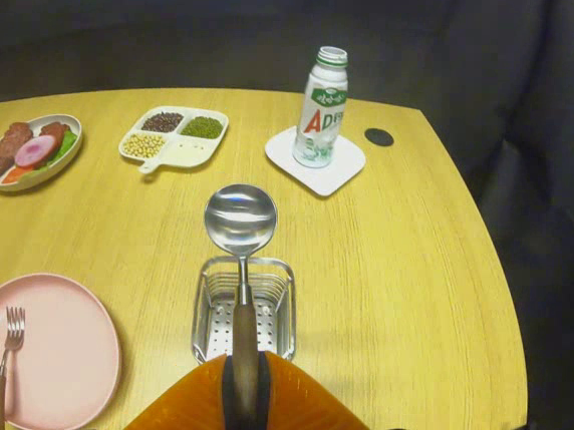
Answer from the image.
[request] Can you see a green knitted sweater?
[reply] No.
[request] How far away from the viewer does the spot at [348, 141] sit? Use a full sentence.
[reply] The spot at [348, 141] has a depth from the camera of 54.4 cm.
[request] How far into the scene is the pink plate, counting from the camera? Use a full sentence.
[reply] From the viewpoint of this photo, the pink plate is 25.0 cm away.
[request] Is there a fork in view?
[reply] Yes.
